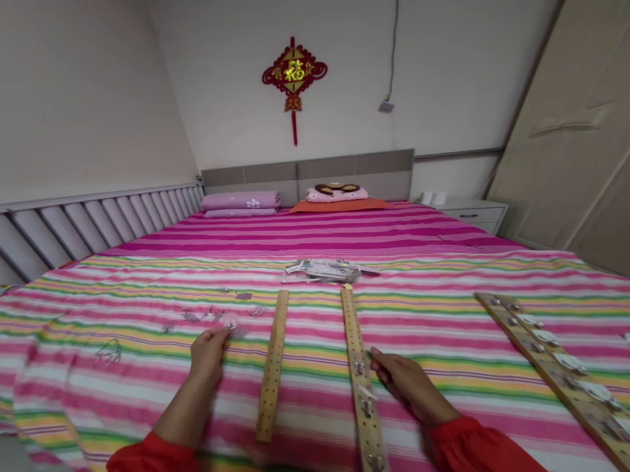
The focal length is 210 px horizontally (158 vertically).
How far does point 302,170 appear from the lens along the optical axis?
2051 mm

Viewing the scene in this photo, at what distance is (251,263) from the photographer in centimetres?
84.8

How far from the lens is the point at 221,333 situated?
0.40 metres

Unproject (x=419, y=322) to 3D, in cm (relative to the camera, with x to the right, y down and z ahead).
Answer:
(24.1, 27.7, 55.9)

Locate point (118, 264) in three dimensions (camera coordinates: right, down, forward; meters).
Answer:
(-0.933, 0.183, 0.805)

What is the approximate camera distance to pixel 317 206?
1.78 meters

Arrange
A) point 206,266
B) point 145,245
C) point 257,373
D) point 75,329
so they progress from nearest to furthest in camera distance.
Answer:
point 257,373 < point 75,329 < point 206,266 < point 145,245

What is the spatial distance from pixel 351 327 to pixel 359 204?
4.970 feet

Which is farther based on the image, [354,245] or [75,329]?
[354,245]

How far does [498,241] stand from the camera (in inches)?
47.43

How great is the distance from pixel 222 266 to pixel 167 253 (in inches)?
15.36

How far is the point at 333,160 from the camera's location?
2019mm

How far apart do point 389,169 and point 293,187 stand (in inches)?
34.32

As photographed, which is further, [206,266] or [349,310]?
[206,266]

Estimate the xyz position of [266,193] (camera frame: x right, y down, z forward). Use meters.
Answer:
(-0.420, -0.486, 1.723)

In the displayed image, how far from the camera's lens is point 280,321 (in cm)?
51.0

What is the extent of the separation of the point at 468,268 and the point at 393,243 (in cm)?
31.5

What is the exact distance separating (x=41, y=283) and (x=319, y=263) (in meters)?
1.21

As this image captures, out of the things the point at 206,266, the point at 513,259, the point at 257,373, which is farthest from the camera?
the point at 513,259

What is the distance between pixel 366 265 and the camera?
845 mm

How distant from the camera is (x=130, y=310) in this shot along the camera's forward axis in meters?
0.53

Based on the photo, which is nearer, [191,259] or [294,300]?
[294,300]

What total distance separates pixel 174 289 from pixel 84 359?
1.021 ft
